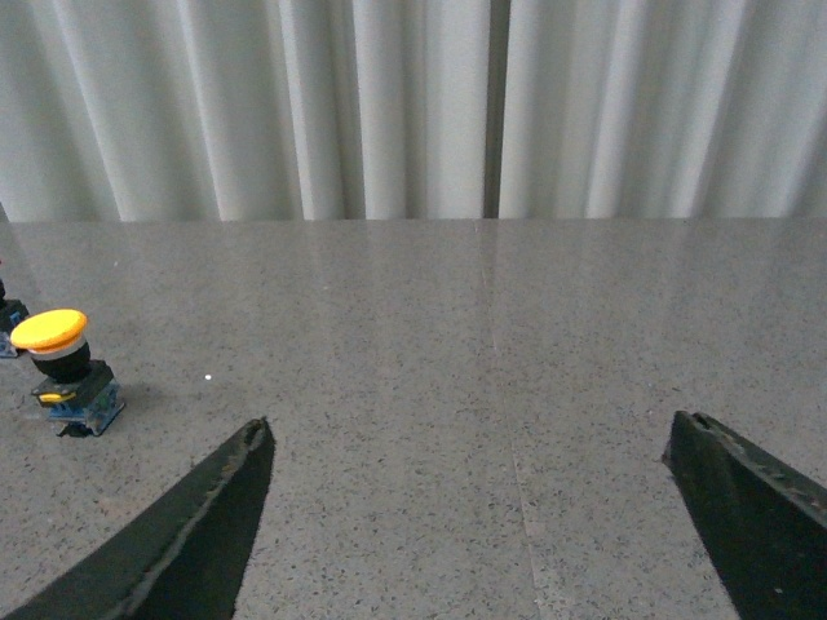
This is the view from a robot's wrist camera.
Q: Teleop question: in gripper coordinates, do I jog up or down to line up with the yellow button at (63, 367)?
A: Down
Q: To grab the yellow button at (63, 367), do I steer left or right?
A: left
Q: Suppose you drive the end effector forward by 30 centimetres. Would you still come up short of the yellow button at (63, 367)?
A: Nope
